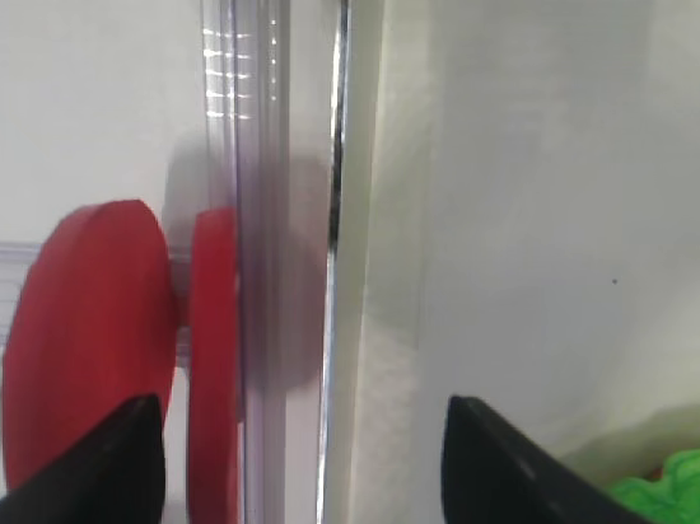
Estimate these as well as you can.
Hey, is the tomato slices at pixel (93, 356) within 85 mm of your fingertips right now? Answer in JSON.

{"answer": true}

